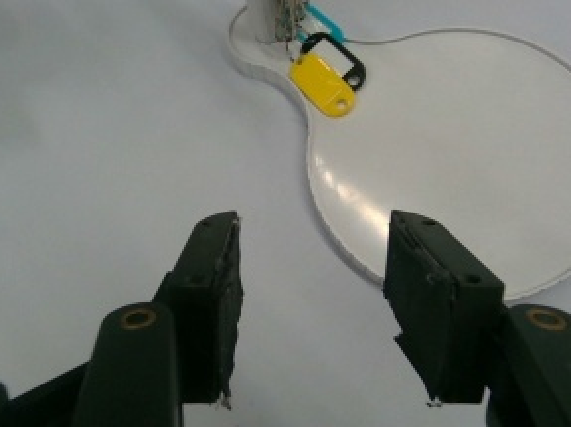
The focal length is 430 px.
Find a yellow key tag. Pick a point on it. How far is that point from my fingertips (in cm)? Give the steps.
Where the fingertips would meet: pixel (311, 246), depth: about 11.2 cm
Yellow key tag: pixel (315, 78), depth: about 26.6 cm
Ahead = object depth - fingertip depth = 26.6 - 11.2 = 15.4 cm
Right of the fingertips: about 1.4 cm
Down from the fingertips: about -9.5 cm
Distance = sqrt(ahead^2 + right^2 + down^2) = sqrt(15.4^2 + 1.4^2 + (-9.5)^2) = 18.1 cm
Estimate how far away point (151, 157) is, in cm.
28.6
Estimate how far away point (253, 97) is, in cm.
28.7
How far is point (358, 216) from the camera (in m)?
0.239
